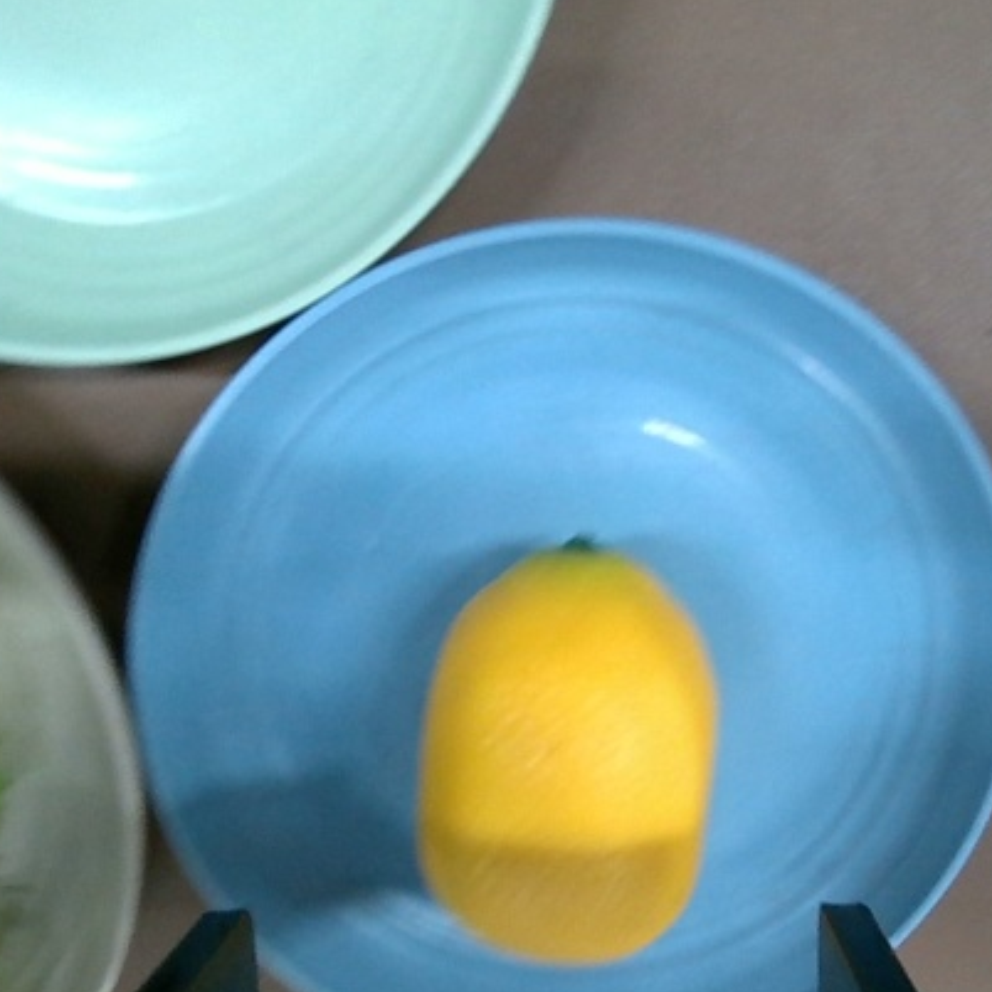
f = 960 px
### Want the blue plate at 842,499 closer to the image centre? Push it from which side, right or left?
right

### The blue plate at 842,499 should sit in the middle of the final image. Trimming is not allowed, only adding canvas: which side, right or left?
right

